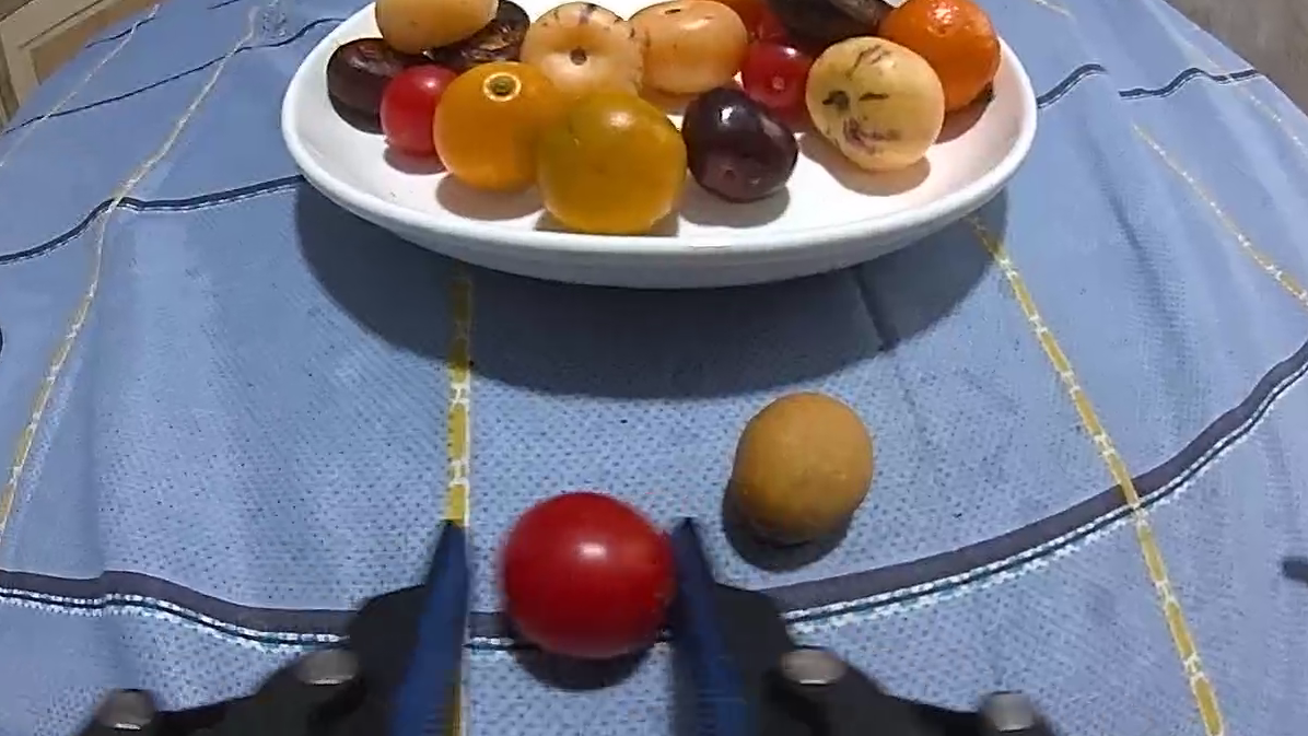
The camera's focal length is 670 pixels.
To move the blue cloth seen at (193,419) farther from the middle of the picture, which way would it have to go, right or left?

left

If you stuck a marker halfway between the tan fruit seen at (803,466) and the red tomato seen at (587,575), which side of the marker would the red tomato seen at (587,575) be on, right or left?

left

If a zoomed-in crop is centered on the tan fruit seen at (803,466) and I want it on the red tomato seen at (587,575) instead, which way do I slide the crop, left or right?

left

